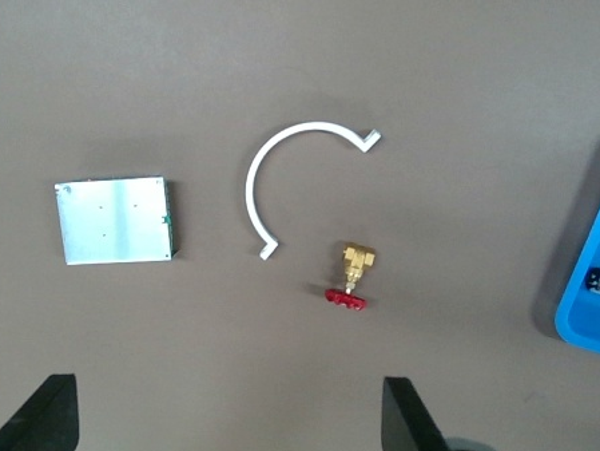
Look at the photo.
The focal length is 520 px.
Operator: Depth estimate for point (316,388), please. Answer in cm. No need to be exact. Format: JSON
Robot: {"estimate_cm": 68}
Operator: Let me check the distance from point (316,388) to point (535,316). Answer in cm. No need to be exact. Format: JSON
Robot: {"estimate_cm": 29}
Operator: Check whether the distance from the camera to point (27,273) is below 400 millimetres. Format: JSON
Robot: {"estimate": false}
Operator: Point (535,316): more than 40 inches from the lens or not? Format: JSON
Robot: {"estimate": false}
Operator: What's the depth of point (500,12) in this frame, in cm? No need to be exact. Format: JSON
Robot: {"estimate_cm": 59}
